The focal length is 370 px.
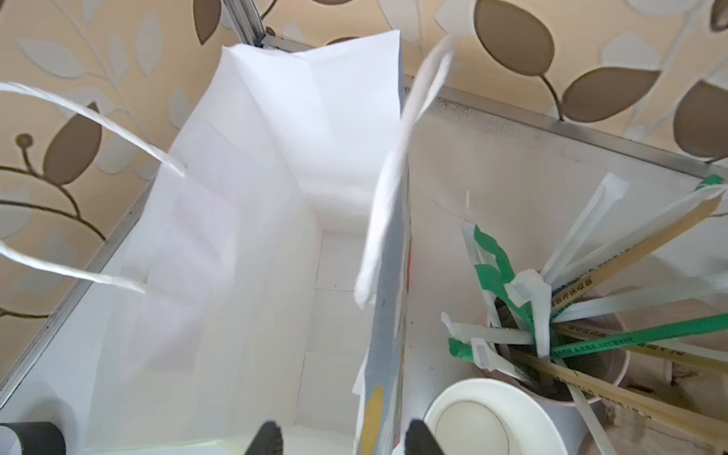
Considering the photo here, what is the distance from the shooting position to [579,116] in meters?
0.489

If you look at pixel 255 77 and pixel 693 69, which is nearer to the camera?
pixel 255 77

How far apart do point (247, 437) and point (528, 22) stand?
473mm

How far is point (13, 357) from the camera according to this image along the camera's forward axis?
18.67 inches

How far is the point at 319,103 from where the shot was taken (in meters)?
0.242

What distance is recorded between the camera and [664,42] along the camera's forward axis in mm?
384

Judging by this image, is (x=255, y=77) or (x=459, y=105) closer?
(x=255, y=77)

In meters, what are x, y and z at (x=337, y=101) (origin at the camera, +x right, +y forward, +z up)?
(-0.018, 0.240, 0.076)

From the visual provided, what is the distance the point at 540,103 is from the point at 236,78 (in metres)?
0.410

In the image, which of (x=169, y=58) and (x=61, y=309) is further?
(x=169, y=58)

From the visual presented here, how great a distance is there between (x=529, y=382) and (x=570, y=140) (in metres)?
0.309

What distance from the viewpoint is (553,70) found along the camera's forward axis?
17.84 inches

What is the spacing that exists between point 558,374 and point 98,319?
51.6 cm

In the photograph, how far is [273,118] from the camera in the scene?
257 mm

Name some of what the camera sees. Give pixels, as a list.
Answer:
- white paper bag [238, 253]

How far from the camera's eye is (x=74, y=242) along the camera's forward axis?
494 mm

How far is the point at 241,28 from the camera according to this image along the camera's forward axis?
0.610 m

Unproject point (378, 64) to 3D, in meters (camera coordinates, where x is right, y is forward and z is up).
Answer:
(0.007, 0.213, 0.087)
